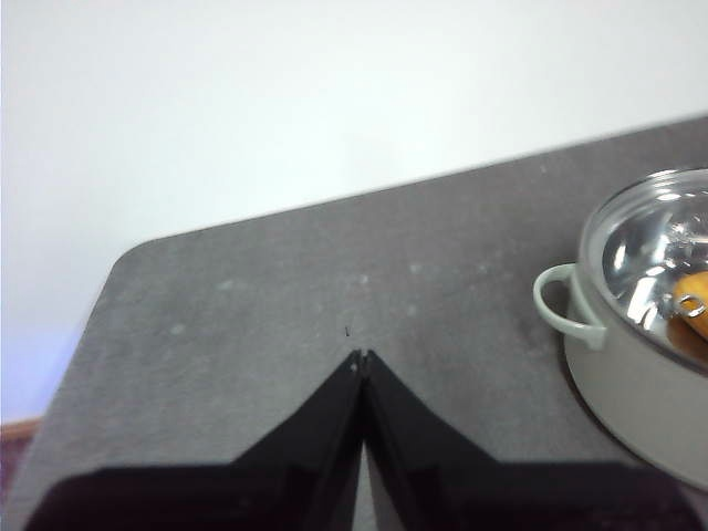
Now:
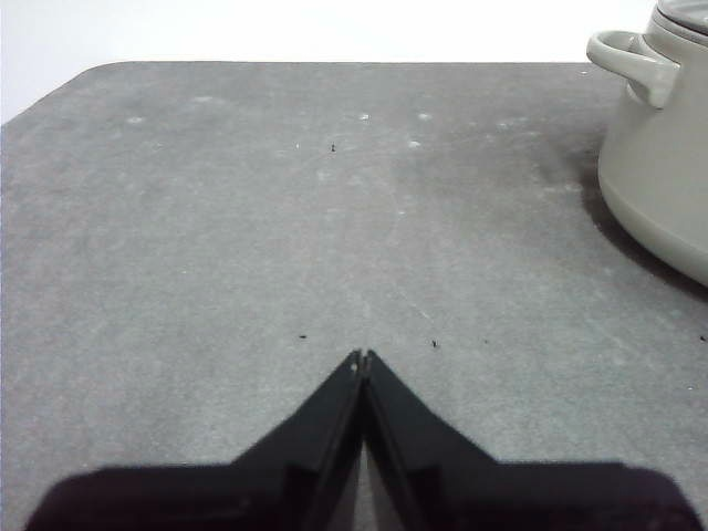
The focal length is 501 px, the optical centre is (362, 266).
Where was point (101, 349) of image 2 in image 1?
out of view
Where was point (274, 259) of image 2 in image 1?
hidden
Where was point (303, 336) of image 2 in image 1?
out of view
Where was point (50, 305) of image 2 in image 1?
out of view
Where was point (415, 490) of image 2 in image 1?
on the gripper
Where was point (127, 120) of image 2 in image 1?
[172, 329]
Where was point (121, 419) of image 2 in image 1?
out of view
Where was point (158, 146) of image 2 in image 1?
[207, 361]
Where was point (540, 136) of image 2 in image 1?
[515, 277]
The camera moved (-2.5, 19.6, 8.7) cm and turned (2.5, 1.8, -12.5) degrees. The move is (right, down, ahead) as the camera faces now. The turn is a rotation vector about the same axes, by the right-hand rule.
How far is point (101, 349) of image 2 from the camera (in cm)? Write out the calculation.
Same point in image 1: out of view, so can't triangulate
Depth ≈ 26.1 cm
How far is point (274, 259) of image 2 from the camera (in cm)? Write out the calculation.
Same point in image 1: hidden, so can't triangulate
Depth ≈ 32.4 cm
